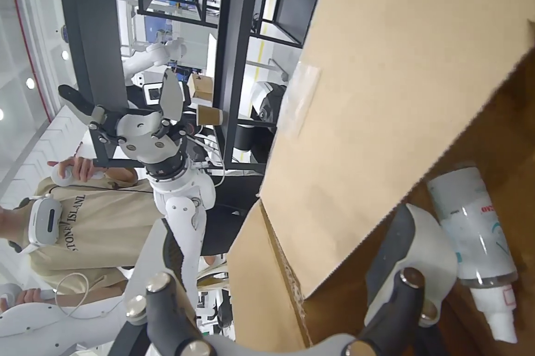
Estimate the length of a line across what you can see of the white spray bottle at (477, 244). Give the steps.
Physical size ≈ 13.7 cm
Edges: (452, 171), (512, 343)
Apparent size = √((512 - 452)² + (343 - 171)²) = 182 px
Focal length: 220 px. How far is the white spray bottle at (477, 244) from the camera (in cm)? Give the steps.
Distance = focal length × physical size / apparent size = 220 × 13.7 / 182 = 16.6 cm
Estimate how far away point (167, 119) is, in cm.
28.9
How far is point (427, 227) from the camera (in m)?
0.08
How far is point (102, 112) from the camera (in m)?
0.28
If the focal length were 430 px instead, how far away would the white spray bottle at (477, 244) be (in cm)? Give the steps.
Distance = focal length × physical size / apparent size = 430 × 13.7 / 182 = 32.4 cm
